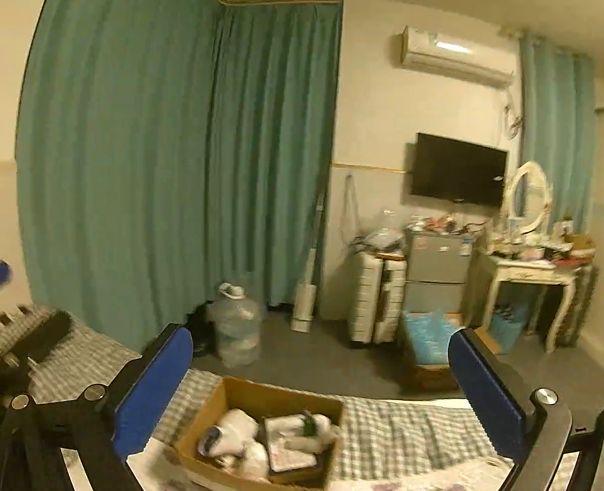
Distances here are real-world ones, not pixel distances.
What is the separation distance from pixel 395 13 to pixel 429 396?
2.560 metres

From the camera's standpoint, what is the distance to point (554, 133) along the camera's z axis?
1.653m

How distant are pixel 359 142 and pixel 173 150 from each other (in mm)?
1216

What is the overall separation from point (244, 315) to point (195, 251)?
28.02 inches

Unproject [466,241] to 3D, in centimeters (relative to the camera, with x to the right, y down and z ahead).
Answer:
(99.5, -2.2, 169.2)

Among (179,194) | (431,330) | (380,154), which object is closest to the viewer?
(431,330)

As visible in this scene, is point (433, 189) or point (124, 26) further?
point (433, 189)

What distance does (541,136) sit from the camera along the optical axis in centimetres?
171.9

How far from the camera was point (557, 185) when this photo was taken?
1.755 meters

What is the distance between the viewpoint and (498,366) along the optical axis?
74mm

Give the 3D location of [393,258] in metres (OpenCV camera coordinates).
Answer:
(0.529, 0.076, 1.745)

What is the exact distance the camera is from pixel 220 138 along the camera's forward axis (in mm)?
2106

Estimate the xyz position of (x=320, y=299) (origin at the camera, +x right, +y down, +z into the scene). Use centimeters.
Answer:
(13.6, 40.2, 228.7)

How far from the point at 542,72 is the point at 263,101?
7.234 feet

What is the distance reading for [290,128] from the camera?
2.084m

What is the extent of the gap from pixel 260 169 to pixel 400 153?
987 millimetres

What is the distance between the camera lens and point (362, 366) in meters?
1.749

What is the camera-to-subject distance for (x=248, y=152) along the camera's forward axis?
215.9 centimetres

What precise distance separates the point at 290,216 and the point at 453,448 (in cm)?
192.6

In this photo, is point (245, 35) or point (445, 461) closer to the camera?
point (445, 461)

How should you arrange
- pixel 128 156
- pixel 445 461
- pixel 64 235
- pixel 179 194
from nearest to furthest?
pixel 445 461 < pixel 64 235 < pixel 128 156 < pixel 179 194

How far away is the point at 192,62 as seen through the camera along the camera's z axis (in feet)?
5.471

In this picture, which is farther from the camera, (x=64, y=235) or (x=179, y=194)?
(x=179, y=194)
